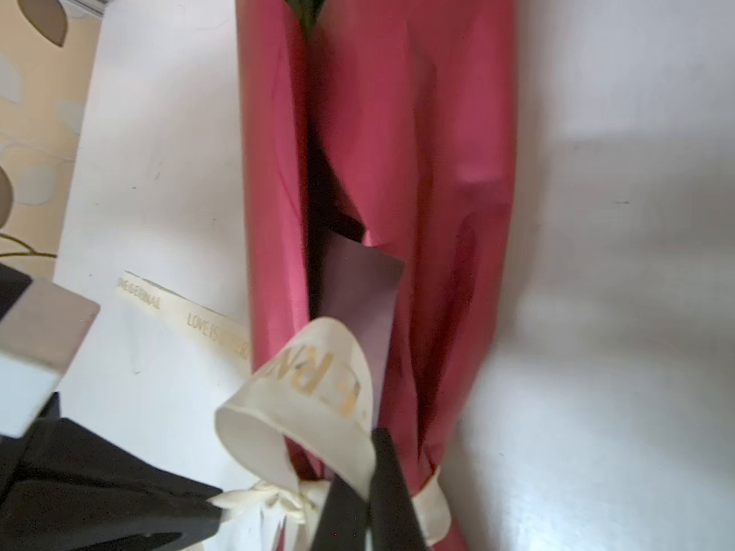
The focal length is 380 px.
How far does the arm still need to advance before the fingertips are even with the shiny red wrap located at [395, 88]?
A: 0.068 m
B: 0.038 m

A

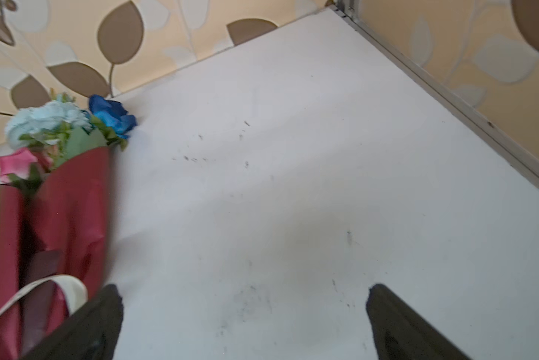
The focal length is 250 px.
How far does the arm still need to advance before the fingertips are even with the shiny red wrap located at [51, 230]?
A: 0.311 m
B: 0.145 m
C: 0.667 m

B

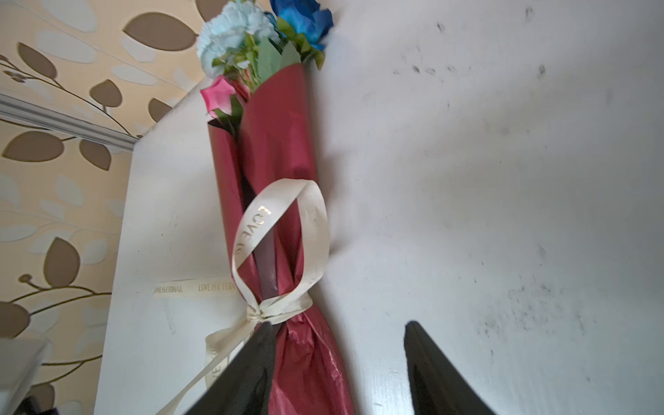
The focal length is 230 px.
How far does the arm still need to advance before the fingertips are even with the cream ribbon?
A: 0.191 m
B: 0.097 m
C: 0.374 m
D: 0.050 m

B

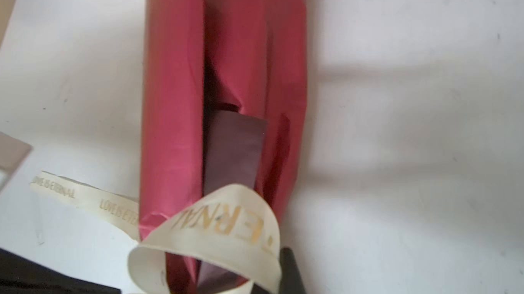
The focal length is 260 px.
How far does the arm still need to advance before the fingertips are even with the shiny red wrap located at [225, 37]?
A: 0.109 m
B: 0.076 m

A

